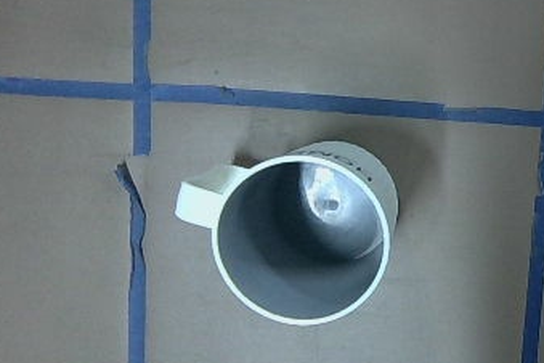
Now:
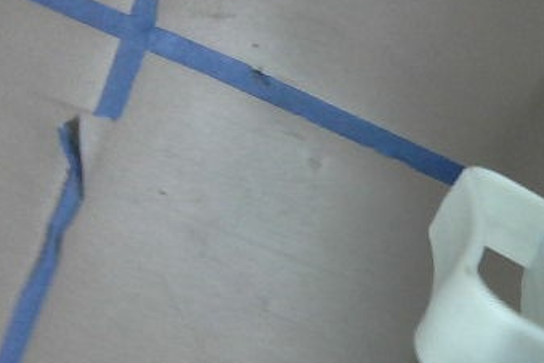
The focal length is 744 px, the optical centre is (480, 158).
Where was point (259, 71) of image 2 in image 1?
[224, 87]
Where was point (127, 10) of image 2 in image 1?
[131, 80]
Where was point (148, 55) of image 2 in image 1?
[153, 103]
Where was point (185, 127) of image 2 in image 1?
[192, 142]
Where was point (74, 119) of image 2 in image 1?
[122, 163]
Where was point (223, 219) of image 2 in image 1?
hidden
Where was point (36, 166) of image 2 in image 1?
[110, 205]
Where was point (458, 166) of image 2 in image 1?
[372, 99]
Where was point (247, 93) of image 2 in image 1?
[223, 104]
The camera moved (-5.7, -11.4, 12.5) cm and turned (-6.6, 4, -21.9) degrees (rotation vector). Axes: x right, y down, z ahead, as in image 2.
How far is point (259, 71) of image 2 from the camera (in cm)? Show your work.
Same point in image 1: (224, 87)
Lens distortion: small
Without the rotation = (224, 87) rotated by (6.6, -4, 21.9) degrees = (223, -108)
Parallax in y = -108 − 71 = -179 px
Pixels from centre = -108 − 158 = -266 px
Depth = (focal length × move down − pixels from centre × move ahead) ÷ parallax = (744 × (-11.4) − (-266) × 12.5) ÷ (-179) = (-8481.6 − (-3325)) ÷ (-179) = -5156.6 ÷ (-179) = 28.8 cm
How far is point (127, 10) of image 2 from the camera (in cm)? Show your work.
Same point in image 1: (131, 80)
Lens distortion: small
Without the rotation = (131, 80) rotated by (6.6, -4, 21.9) degrees = (130, -155)
Parallax in y = -155 − 10 = -165 px
Pixels from centre = -155 − 158 = -313 px
Depth = (focal length × move down − pixels from centre × move ahead) ÷ parallax = (744 × (-11.4) − (-313) × 12.5) ÷ (-165) = (-8481.6 − (-3912.5)) ÷ (-165) = -4569.1 ÷ (-165) = 27.7 cm
